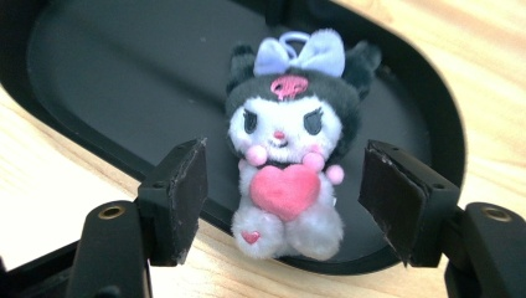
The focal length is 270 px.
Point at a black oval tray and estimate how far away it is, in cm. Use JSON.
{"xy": [114, 70], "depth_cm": 18.4}
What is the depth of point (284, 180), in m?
0.12
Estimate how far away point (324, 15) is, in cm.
18.1
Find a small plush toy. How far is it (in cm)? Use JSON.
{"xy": [297, 93], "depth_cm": 13.1}
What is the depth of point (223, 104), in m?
0.18
